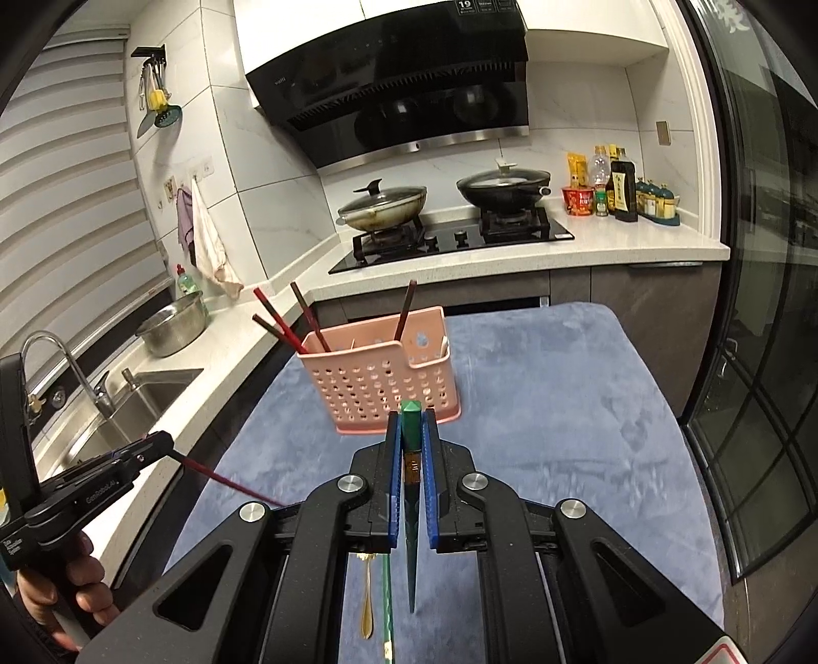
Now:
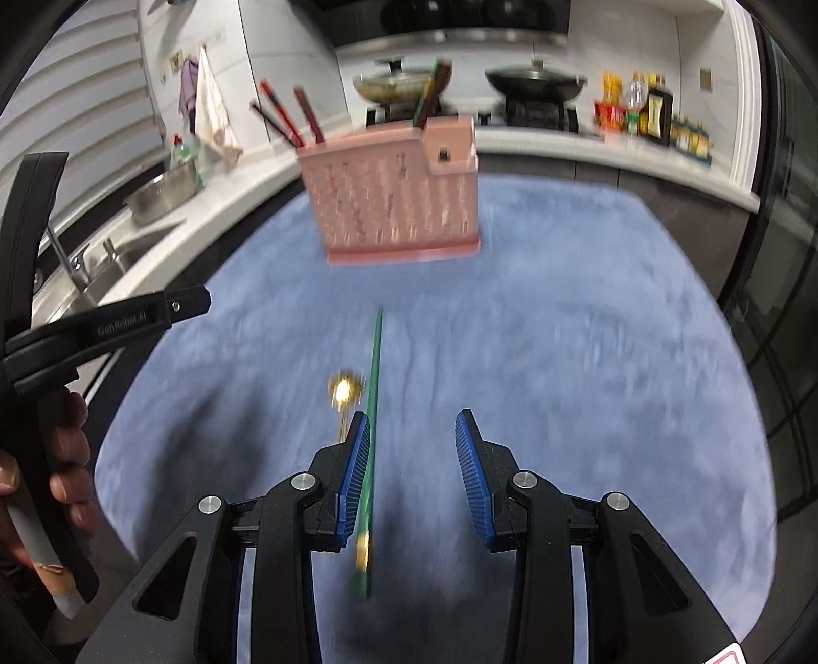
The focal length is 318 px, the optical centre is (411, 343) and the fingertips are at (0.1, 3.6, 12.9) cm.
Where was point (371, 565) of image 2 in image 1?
[394, 658]
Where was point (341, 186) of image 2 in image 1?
[340, 384]
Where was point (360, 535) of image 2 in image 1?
[385, 641]
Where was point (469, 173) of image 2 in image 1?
[443, 362]
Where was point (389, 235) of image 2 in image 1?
[385, 414]
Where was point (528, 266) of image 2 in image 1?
[502, 423]
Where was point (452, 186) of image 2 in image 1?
[430, 374]
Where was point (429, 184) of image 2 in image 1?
[411, 377]
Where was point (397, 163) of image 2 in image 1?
[383, 365]
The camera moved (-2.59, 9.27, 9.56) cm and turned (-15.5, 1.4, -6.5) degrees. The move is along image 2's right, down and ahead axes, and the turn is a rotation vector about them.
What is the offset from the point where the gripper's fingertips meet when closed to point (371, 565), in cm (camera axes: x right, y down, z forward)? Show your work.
In image 1: (394, 658)
Lens distortion: too large to triangulate
Depth by eye ≈ 15.3 cm
Right of the camera ≈ -2.3 cm
Down from the camera ≈ 13.1 cm
Offset = (right, down, depth) − fingertips = (-2.3, 13.1, 15.3) − (0.1, 3.6, 12.9) = (-2.4, 9.5, 2.4) cm
Between the fingers? no
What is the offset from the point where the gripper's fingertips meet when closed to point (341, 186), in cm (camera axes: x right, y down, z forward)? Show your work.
In image 1: (340, 384)
Lens distortion: too large to triangulate
Depth by eye ≈ 29.5 cm
Right of the camera ≈ -7.3 cm
Down from the camera ≈ -16.3 cm
Offset = (right, down, depth) − fingertips = (-7.3, -16.3, 29.5) − (0.1, 3.6, 12.9) = (-7.4, -19.9, 16.6) cm
Between the fingers? no
